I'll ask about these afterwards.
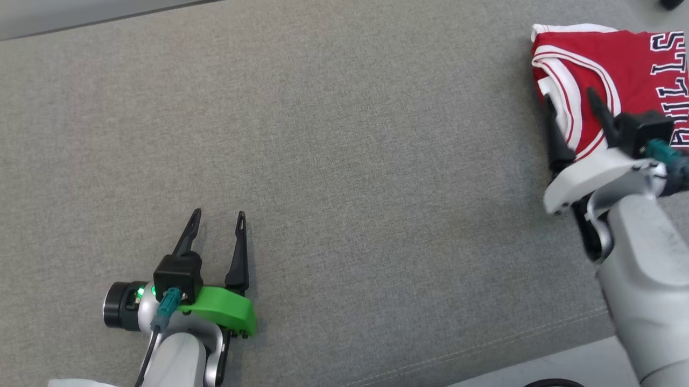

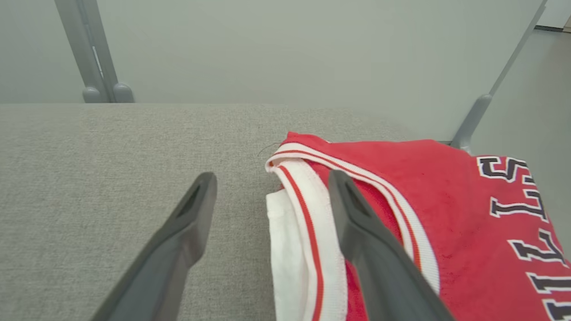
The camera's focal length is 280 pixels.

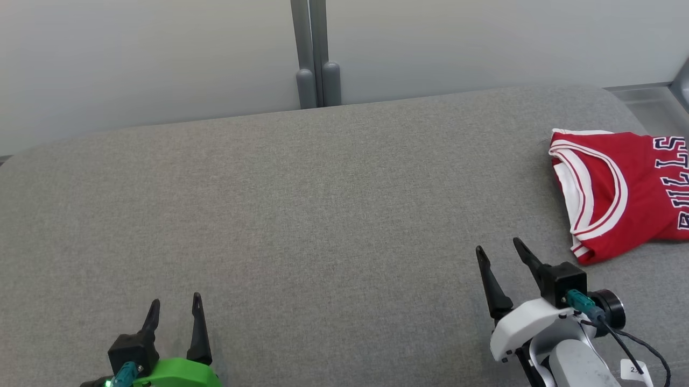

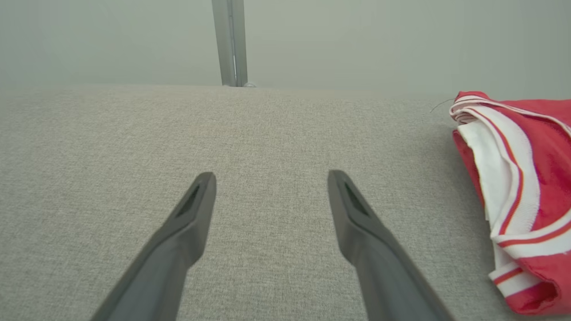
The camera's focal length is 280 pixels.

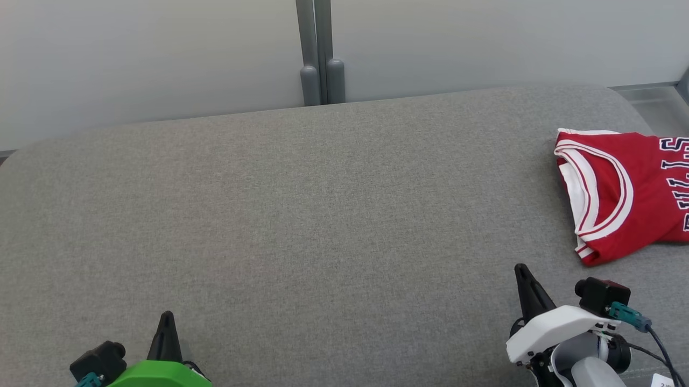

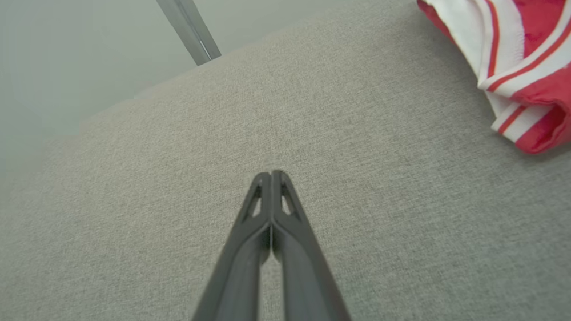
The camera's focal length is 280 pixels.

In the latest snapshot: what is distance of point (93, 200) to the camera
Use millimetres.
258 mm

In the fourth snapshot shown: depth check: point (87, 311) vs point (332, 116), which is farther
Point (332, 116)

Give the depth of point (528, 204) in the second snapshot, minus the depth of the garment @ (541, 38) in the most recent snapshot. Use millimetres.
43 mm

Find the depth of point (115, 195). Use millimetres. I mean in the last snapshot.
251 mm

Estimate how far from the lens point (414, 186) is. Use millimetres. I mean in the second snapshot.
176 mm

